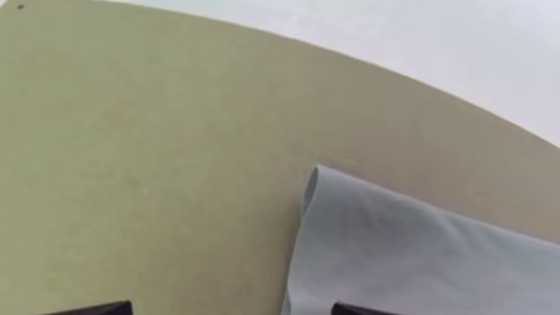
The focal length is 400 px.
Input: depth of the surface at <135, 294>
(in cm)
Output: 18.2 centimeters
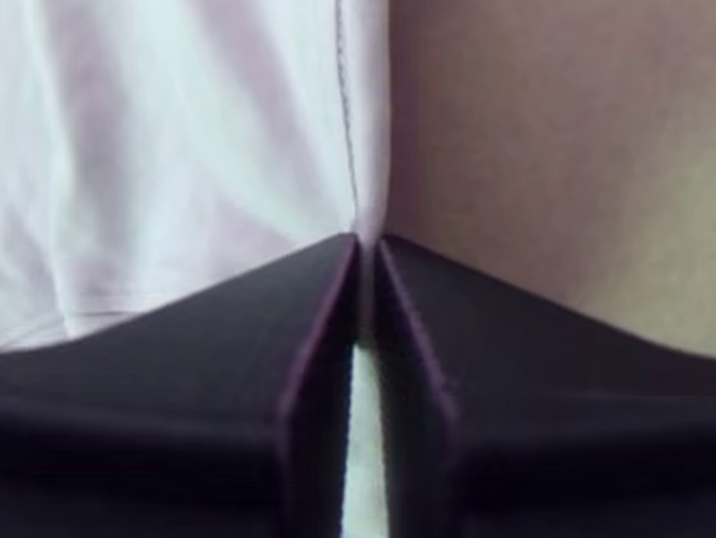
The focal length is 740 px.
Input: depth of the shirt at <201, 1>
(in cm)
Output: 14.3 centimeters
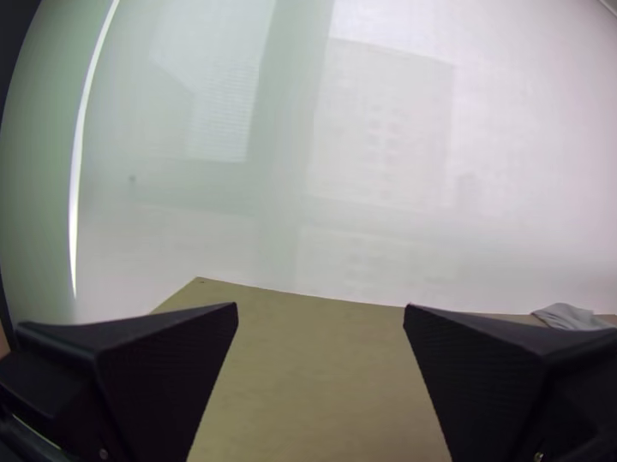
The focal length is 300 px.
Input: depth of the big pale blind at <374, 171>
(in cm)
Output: 56.3 centimeters
